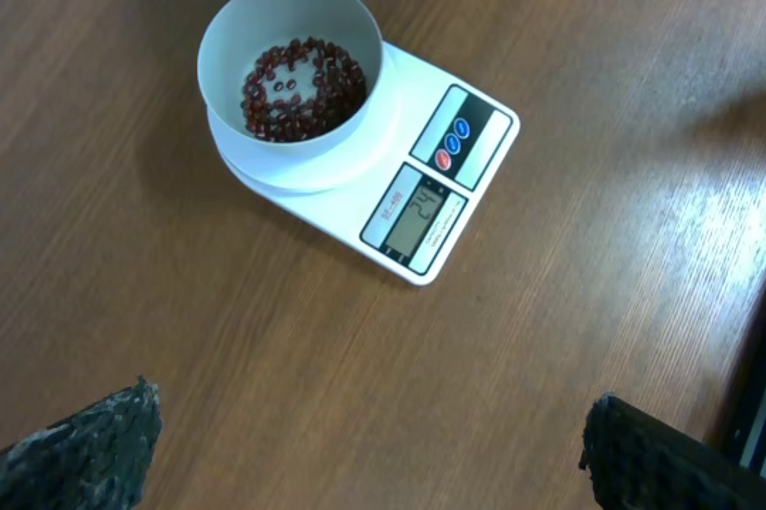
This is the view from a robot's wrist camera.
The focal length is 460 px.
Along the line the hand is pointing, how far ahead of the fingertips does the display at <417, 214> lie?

24.5 cm

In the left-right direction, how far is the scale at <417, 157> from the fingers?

right by 2.9 cm

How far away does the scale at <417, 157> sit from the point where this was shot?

34.3 cm

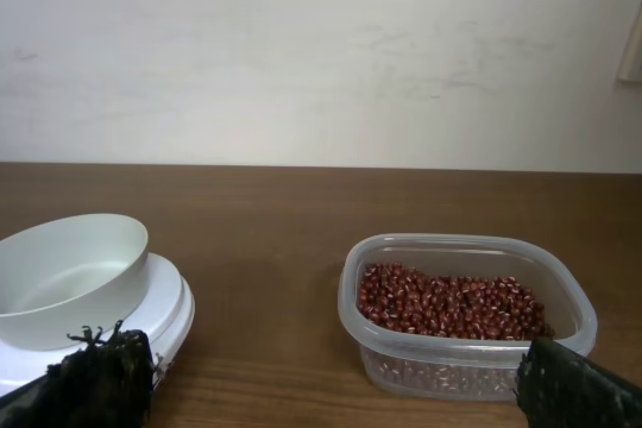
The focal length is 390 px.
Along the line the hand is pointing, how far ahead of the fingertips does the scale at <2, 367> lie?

11.5 cm

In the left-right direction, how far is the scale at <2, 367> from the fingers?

left by 22.6 cm

